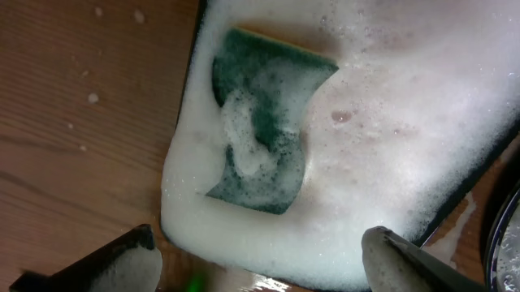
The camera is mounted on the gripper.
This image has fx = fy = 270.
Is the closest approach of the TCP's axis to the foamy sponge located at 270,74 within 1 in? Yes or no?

no

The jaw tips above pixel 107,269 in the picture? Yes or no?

yes

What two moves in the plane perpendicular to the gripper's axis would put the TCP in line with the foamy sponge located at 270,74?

right 0.2 in, up 1.7 in

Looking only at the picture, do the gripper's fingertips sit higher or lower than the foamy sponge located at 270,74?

lower

